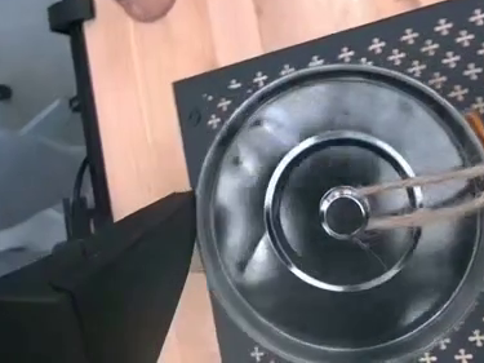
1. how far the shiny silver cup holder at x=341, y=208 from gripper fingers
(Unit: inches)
Distance from the claw tips to the shiny silver cup holder at x=341, y=208 is estimated at 0.2 in.
